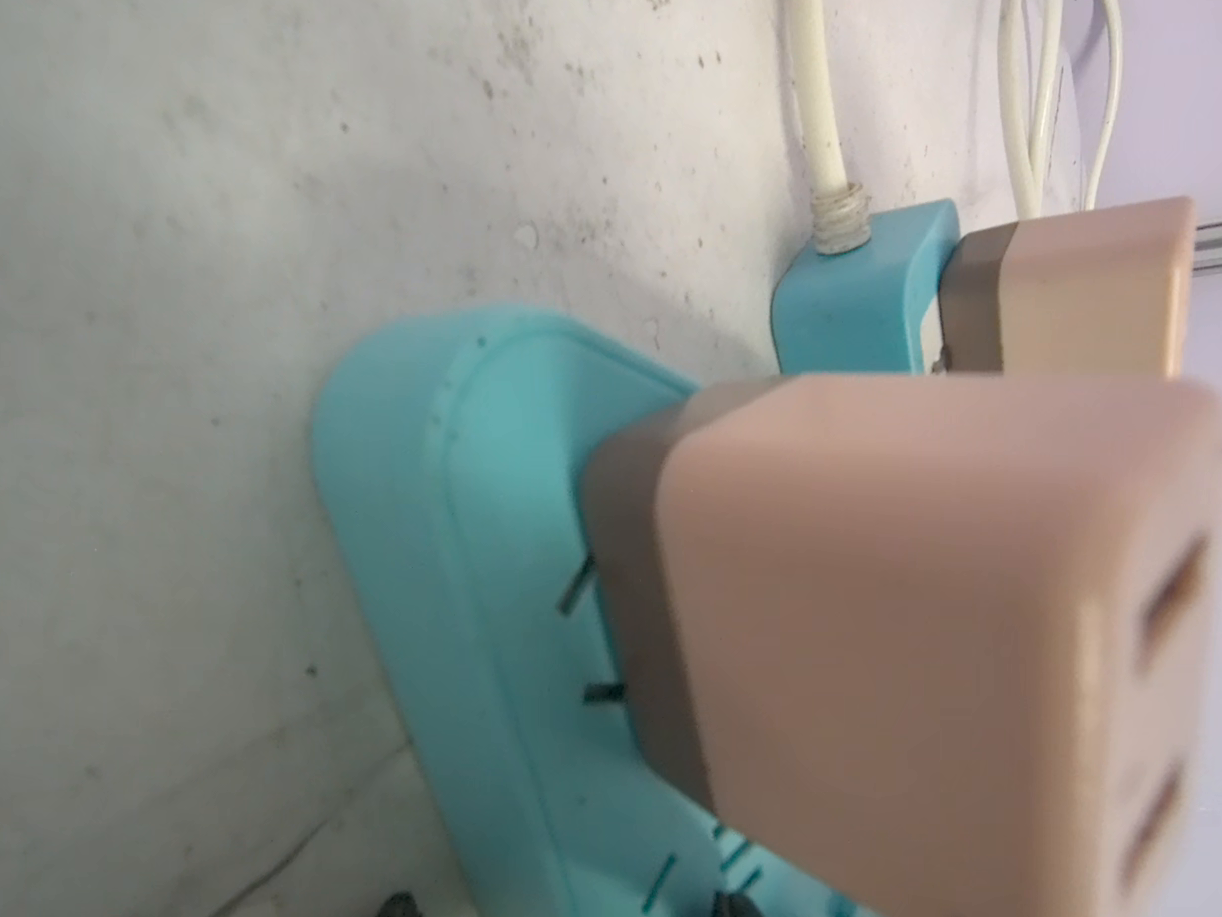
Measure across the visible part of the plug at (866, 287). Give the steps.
Actual span ~ 3.6 cm
Edge pixels: (775, 288), (937, 287)
Span in pixels = sqrt((937 - 775)**2 + (288 - 287)**2) = 162 px
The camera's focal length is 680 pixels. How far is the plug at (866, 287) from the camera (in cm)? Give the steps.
Depth = focal length * actual span / span in pixels = 680 * 3.6 / 162 = 15.1 cm
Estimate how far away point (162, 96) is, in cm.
6.8
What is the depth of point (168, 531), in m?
0.07
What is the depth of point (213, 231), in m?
0.07
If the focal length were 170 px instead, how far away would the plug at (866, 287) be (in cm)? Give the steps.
Depth = focal length * actual span / span in pixels = 170 * 3.6 / 162 = 3.8 cm
